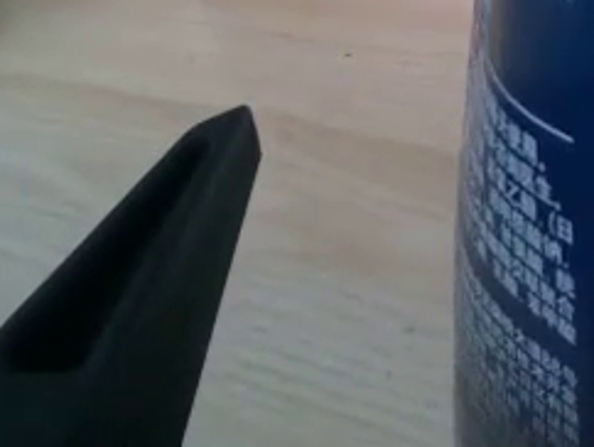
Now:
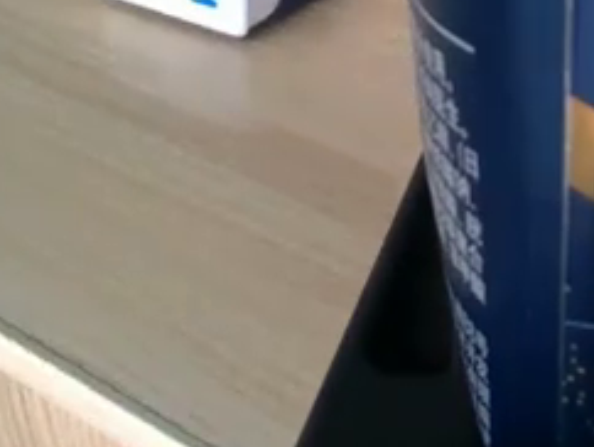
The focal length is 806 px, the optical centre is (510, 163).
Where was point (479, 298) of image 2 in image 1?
on the gripper
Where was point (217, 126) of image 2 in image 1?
out of view
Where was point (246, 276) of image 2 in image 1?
out of view
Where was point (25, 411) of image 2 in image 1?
out of view
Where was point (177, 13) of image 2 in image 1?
out of view
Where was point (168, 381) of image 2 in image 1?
out of view
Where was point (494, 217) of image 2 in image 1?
on the gripper
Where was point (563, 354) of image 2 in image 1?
on the gripper
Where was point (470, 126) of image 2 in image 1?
on the gripper
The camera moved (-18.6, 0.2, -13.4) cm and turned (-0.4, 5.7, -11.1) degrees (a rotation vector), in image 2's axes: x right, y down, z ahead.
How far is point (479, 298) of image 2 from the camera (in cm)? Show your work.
Same point in image 1: it moves with the camera, so can't triangulate
Estimated depth ≈ 6.6 cm
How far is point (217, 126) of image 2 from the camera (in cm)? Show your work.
Same point in image 1: out of view, so can't triangulate
Estimated depth ≈ 35.5 cm
